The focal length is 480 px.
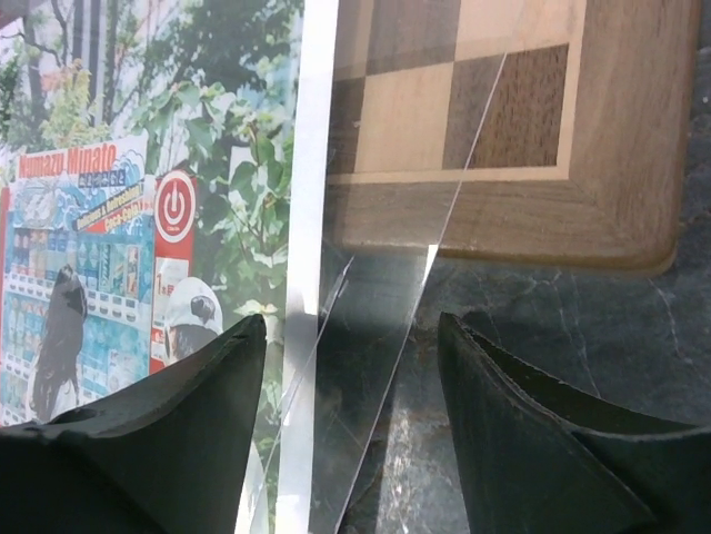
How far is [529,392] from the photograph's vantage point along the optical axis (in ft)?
0.278

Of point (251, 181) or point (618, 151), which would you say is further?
point (251, 181)

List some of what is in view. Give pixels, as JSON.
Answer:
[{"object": "clear sheet", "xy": [408, 300]}]

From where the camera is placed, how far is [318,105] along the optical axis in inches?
5.82

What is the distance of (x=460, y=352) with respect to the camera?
117 millimetres

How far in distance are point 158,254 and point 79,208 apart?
0.076 metres

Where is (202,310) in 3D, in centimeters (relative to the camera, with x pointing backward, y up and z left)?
(-17.8, -1.6, 5.7)

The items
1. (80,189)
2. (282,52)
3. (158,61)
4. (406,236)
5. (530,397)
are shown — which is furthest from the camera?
(80,189)

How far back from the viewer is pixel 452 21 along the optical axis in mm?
135

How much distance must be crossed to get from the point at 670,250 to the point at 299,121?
0.352 ft

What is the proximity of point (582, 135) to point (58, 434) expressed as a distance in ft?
0.386

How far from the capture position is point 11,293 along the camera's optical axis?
290mm

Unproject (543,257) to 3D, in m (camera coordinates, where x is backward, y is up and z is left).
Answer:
(-0.116, 0.002, -0.046)

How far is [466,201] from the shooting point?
0.128m

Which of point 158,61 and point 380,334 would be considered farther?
point 158,61

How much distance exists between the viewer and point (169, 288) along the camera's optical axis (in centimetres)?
19.1

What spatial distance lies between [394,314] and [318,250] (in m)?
0.030

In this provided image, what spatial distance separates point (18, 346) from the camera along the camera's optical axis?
0.283m
